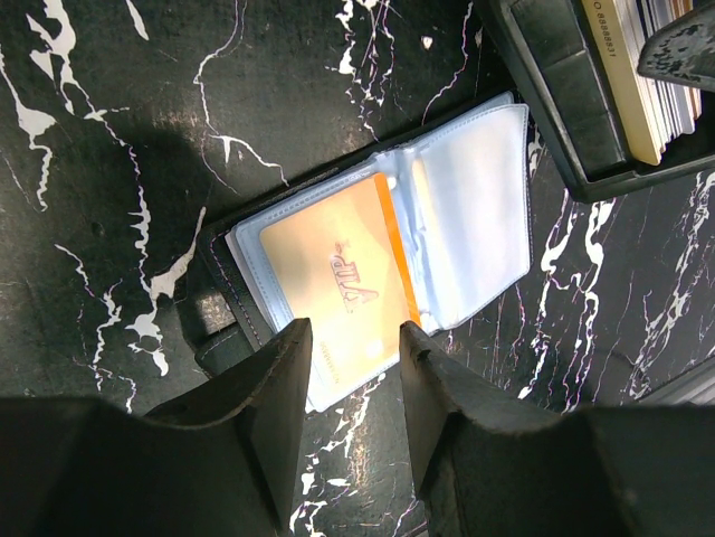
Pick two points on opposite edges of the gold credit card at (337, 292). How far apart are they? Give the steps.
Actual size ≈ 5.2 cm
Edge pixels: (293, 312), (404, 263)
Size in pixels = sqrt((404 - 293)^2 + (312 - 263)^2) = 121 px
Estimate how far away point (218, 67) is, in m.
0.14
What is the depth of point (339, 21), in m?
0.15
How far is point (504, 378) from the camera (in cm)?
28.1
